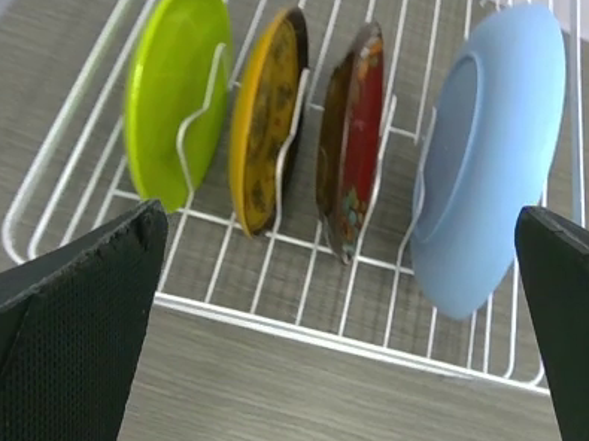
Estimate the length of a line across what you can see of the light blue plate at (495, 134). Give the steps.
True size ~ 17.7 cm
Edges: (446, 314), (529, 4)
Apparent size = sqrt((529 - 446)**2 + (314 - 4)**2) = 321 px
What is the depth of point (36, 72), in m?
0.427
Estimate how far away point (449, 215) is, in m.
0.306
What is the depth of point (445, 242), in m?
0.308
